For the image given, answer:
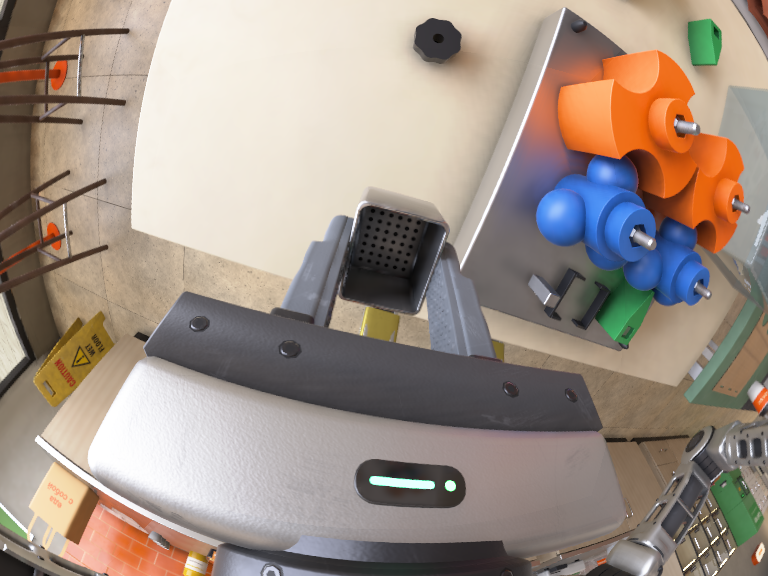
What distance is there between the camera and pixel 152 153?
0.229 metres

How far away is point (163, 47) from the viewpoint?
0.177m

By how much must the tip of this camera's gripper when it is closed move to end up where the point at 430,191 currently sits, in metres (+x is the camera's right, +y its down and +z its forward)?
(0.037, -0.063, 0.104)

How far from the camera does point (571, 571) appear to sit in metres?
0.920

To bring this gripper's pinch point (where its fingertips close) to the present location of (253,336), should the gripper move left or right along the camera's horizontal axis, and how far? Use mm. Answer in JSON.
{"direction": "left", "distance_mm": 30}

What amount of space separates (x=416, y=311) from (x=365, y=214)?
5.8cm

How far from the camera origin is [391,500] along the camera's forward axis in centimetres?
3.9

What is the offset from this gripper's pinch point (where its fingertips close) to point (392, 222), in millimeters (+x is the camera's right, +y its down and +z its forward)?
(1, -14, 10)

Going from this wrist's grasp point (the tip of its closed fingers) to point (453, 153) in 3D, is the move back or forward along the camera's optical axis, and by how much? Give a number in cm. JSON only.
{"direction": "forward", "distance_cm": 8.8}

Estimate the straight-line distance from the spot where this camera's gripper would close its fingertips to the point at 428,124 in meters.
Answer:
0.142

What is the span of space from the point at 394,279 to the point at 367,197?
0.057 metres

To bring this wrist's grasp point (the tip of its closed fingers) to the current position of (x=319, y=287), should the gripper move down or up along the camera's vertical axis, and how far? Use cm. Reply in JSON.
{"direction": "down", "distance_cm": 2.1}

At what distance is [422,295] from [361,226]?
0.169 feet

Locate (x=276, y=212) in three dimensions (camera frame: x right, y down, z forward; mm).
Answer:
(-99, -69, 264)

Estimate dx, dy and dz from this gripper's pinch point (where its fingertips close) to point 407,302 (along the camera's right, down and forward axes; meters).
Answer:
(0.008, 0.028, 0.001)

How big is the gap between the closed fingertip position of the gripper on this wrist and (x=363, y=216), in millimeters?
23

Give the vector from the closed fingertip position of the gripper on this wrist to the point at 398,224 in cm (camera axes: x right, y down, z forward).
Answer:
(0.4, -1.3, 1.0)

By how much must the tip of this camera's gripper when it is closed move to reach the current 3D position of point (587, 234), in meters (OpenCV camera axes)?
(0.133, -0.015, 0.021)

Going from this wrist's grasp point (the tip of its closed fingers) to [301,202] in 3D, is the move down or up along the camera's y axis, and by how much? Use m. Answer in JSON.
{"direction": "up", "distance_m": 0.055}

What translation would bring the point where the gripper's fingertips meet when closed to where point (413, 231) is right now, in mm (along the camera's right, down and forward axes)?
(13, -9, 12)
